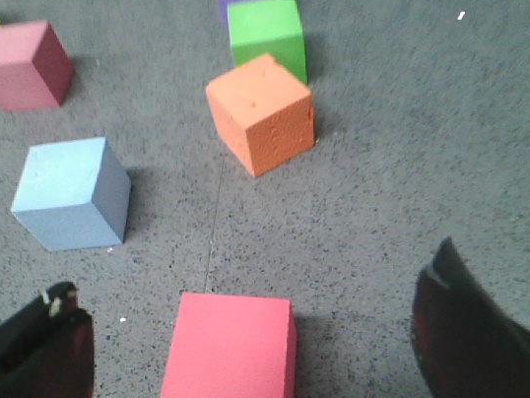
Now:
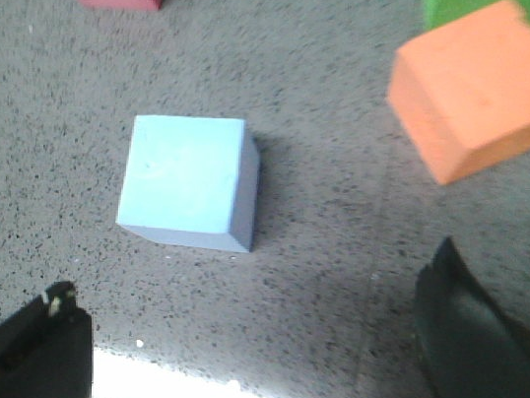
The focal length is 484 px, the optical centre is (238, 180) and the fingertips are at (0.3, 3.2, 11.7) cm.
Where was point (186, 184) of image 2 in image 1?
[63, 179]
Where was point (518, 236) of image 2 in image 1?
[306, 197]
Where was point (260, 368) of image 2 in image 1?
[129, 319]
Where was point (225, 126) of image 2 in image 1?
[93, 143]
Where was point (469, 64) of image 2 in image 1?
[244, 88]
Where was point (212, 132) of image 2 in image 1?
[83, 147]
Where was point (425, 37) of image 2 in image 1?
[220, 79]
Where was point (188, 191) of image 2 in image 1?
[64, 183]
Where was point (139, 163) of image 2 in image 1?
[30, 173]
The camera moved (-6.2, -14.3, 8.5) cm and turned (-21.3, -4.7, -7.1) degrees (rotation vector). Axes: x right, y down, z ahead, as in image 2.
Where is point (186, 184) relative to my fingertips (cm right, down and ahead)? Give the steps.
Match in image 1: (63, 179)
Lens distortion: small
Without the rotation = (63, 179) rotated by (21.3, 4.7, 7.1) degrees = (108, -28)
Disparity in y = -28 − 184 = -212 px
Pixels from centre = -28 − 180 = -208 px
Depth = (focal length × move down − pixels from centre × move ahead) / disparity = (484 × (-14.3) − (-208) × 8.5) / (-212) = (-6921.2 − (-1768)) / (-212) = -5153.2 / (-212) = 24.3 cm
Right of the camera = (x − centre x) × depth / focal length = (186 − 238) × 24.3 / 484 = -2.6 cm
Down from the camera = (y − centre y) × depth / focal length = (184 − 180) × 24.3 / 484 = 0.2 cm
Offset = (right, down, depth) − fingertips = (-2.6, 0.2, 24.3) − (0.3, 3.2, 11.7) = (-2.9, -3.0, 12.6) cm
Would closing now pinch that exact spot? no
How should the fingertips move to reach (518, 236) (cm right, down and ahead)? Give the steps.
Match in image 1: (306, 197)
Lens distortion: small
Without the rotation = (306, 197) rotated by (21.3, 4.7, 7.1) degrees = (361, 22)
Disparity in y = 22 − 236 = -214 px
Pixels from centre = 22 − 180 = -158 px
Depth = (focal length × move down − pixels from centre × move ahead) / disparity = (484 × (-14.3) − (-158) × 8.5) / (-214) = (-6921.2 − (-1343)) / (-214) = -5578.2 / (-214) = 26.1 cm
Right of the camera ≈ 14.9 cm
Down from the camera ≈ 3.0 cm
Offset = (right, down, depth) − fingertips = (14.9, 3.0, 26.1) − (0.3, 3.2, 11.7) = (14.6, -0.2, 14.4) cm
Would closing now pinch that exact spot? no
